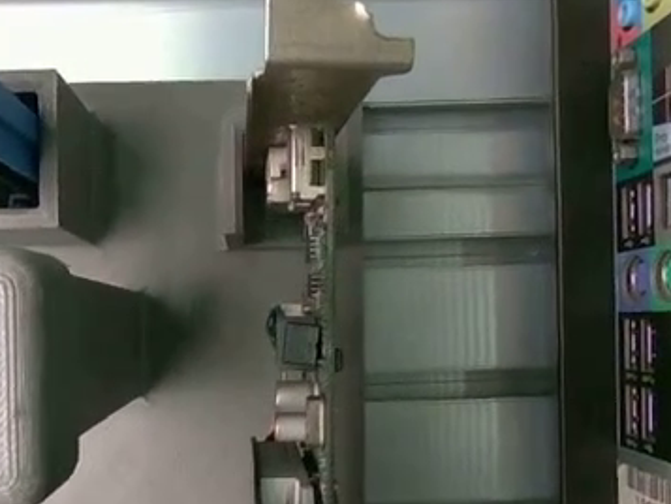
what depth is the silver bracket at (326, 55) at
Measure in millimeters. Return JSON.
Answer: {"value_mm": 117}
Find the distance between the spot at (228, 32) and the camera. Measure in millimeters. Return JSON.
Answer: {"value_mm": 223}
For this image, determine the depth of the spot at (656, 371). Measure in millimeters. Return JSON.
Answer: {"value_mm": 190}
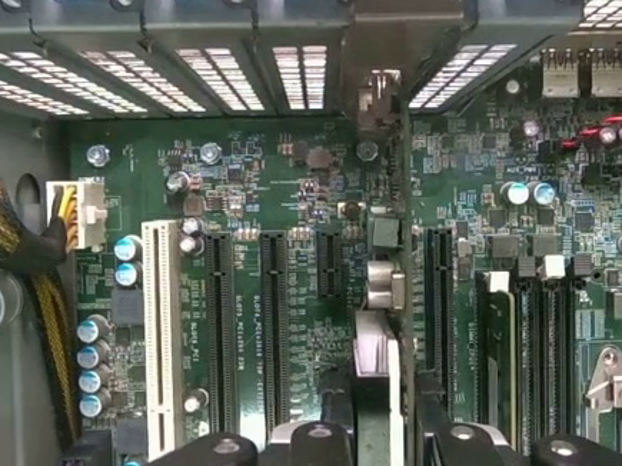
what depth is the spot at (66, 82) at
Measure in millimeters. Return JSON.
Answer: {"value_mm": 147}
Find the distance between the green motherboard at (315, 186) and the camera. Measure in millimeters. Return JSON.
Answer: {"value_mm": 211}
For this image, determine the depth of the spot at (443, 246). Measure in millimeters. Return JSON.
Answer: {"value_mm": 205}
